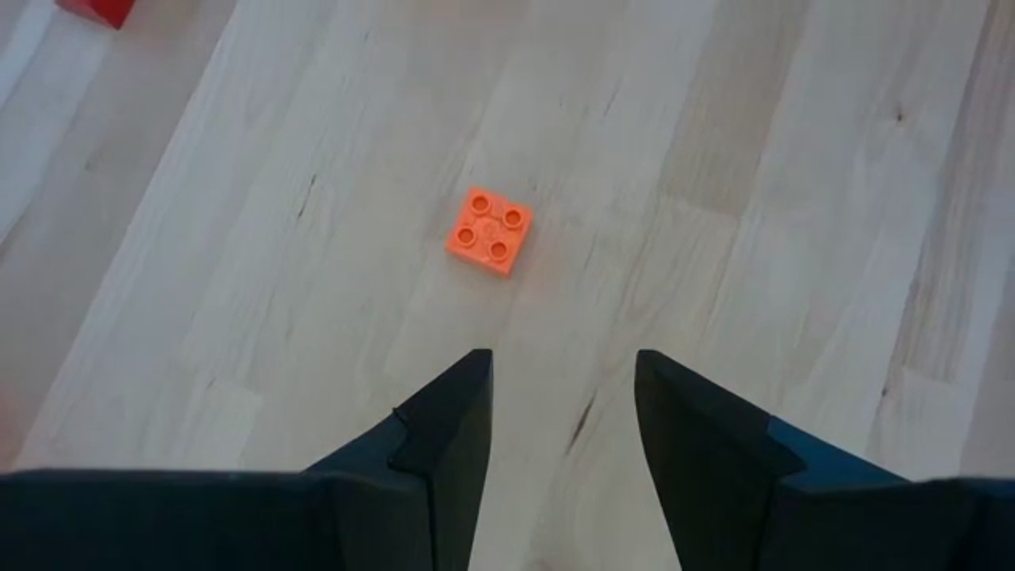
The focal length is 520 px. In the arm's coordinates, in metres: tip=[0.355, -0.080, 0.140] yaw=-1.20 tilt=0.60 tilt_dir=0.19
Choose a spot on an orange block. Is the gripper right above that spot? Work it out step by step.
Orange block: at (495, 219)
Going straight down, the gripper lands at: (499, 399)
Offset right in the picture ≈ -0.004 m
Offset up in the picture ≈ 0.080 m
Picture right, in the arm's axes = (cos(yaw), sin(yaw)) = (cos(-1.20), sin(-1.20)) = (0.362, -0.932)
Picture up, in the arm's axes = (-sin(yaw), cos(yaw)) = (0.932, 0.362)
Move = offset right × picture right + offset up × picture up = -0.004 × (0.362, -0.932) + 0.080 × (0.932, 0.362) = (0.073, 0.033) m
Target = tip + move = (0.355, -0.080) + (0.073, 0.033) = (0.428, -0.047) m
Distance to move = √(0.073² + 0.033²) = 0.080 m
Lined up (within 0.02 m)? 0.080 ≥ 0.02, so no
